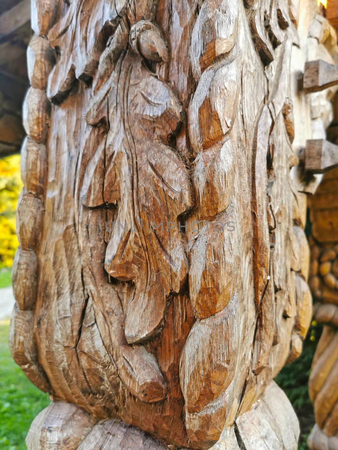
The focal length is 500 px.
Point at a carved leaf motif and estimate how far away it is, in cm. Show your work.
Pixel: (144, 192)
Endpoints: (135, 57), (150, 334)
Size in the image = √((150 - 135)² + (334 - 57)²) = 277 px
Actual size ≈ 33.0 cm
Distance = focal length × actual size / size in the image = 500 × 33.0 / 277 = 59.6 cm
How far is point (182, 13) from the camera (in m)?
0.60
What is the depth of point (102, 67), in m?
0.64
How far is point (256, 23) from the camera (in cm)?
62.9
